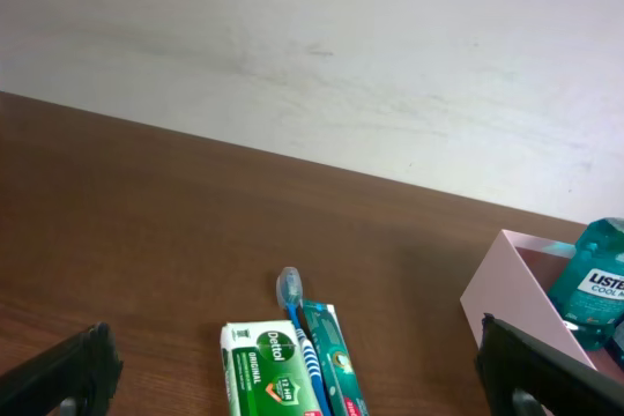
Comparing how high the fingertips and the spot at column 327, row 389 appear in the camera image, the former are higher.
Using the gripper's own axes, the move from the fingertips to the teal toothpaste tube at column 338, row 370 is 1.1 inches right, 6.0 inches down and 4.7 inches forward.
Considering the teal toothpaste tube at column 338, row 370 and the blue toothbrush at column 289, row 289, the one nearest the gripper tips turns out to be the teal toothpaste tube.
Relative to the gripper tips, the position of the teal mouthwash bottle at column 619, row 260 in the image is higher.
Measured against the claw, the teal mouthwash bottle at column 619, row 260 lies right.
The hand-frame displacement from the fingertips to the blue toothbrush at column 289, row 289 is 0.4 inches left, 5.4 inches down and 7.7 inches forward.
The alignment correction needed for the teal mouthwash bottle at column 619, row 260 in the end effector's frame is 10.2 inches right and 3.8 inches down.
